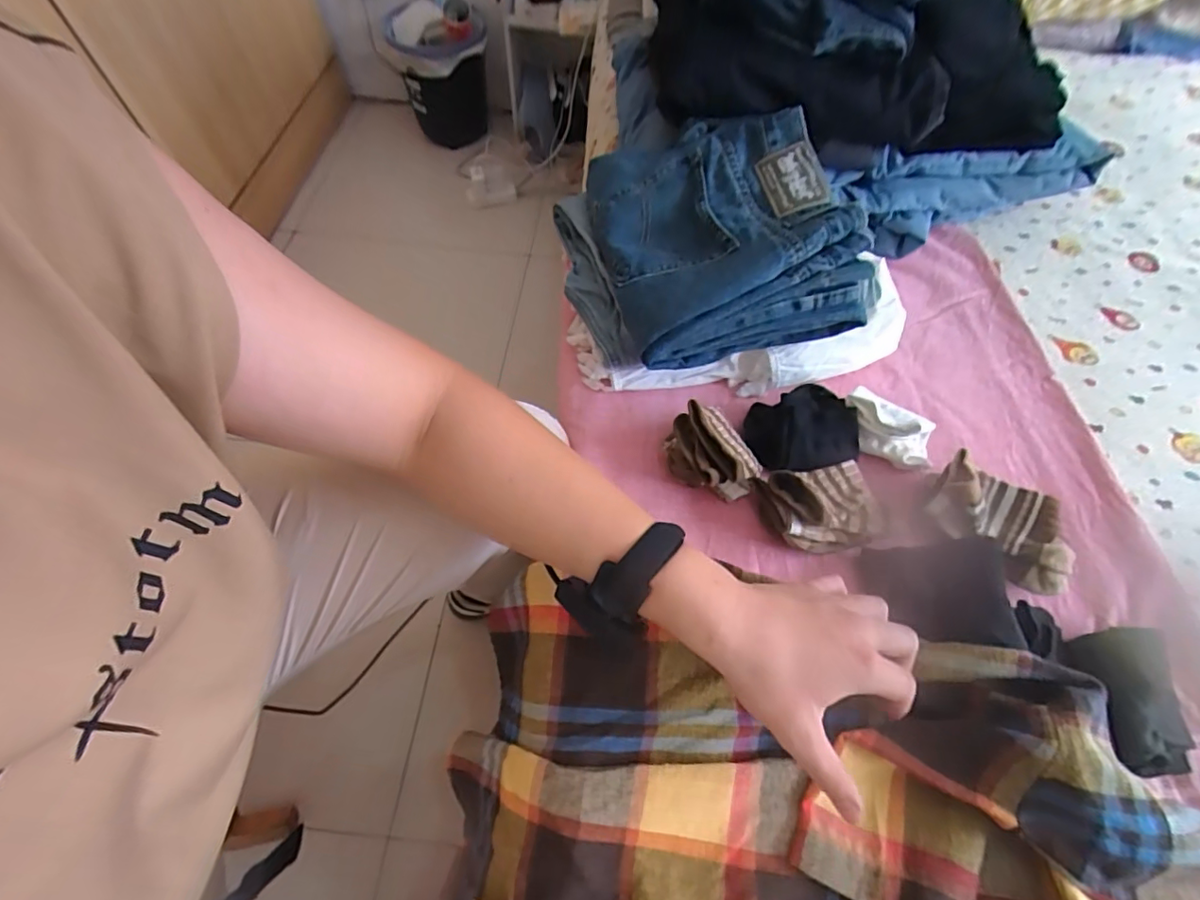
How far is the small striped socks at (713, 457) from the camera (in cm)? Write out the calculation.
Edge pixels: (668, 433), (761, 475)
Actual size ≈ 9.4 cm
Size in the image = √((761 − 668)² + (475 − 433)²) = 102 px
Focal length ≈ 540 px
Distance = focal length × actual size / size in the image = 540 × 9.4 / 102 = 49.8 cm
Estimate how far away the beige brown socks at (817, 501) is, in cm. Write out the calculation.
Edge pixels: (756, 508), (880, 508)
Actual size ≈ 11.2 cm
Size in the image = 880 − 756 = 124 px
Distance = focal length × actual size / size in the image = 540 × 11.2 / 124 = 48.8 cm
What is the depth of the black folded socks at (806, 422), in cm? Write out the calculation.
Edge pixels: (740, 429), (858, 429)
Actual size ≈ 11.7 cm
Size in the image = 858 − 740 = 118 px
Distance = focal length × actual size / size in the image = 540 × 11.7 / 118 = 53.5 cm
